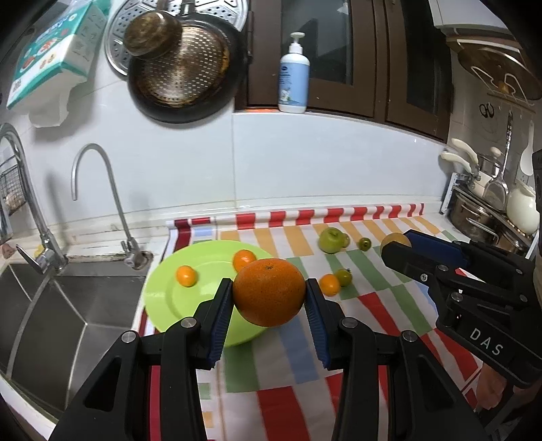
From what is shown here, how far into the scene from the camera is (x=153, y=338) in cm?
7.1

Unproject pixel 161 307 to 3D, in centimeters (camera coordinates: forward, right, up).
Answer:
(25.4, -15.3, -10.8)

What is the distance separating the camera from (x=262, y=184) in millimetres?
437

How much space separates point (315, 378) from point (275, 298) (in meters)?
0.17

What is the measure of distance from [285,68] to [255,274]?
16.02 inches

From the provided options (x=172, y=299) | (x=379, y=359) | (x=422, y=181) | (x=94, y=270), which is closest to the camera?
(x=379, y=359)

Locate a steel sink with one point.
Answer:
(64, 305)

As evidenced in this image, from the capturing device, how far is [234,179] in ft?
1.38

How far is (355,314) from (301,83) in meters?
0.43

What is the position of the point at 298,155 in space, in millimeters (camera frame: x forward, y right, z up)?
(416, 64, 159)

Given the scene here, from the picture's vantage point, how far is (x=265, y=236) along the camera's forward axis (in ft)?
1.44

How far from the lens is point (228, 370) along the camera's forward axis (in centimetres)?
20.0

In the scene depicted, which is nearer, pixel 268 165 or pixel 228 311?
pixel 228 311

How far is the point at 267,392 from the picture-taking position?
0.18 metres

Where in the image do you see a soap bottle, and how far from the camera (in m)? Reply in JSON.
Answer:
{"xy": [293, 77], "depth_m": 0.328}

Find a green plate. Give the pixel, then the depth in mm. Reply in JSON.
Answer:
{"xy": [200, 271], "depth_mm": 336}

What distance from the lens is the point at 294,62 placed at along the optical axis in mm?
308

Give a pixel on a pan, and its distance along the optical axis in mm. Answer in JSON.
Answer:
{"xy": [183, 74], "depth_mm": 249}

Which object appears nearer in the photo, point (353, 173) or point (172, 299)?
point (172, 299)

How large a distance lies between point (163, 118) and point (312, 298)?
38.3 centimetres

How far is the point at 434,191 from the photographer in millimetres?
544
